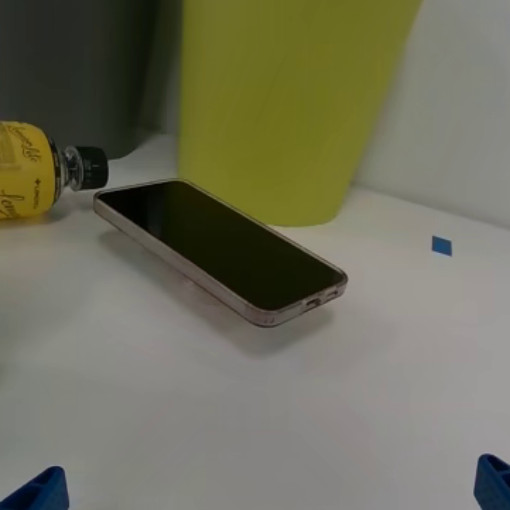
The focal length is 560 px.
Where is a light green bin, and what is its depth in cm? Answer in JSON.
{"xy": [303, 45], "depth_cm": 39.3}
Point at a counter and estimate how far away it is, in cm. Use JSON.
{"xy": [359, 457], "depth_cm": 26.8}
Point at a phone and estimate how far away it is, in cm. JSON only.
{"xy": [219, 247], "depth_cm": 33.5}
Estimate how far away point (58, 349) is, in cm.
28.7
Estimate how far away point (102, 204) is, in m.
0.35
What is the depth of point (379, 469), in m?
0.26
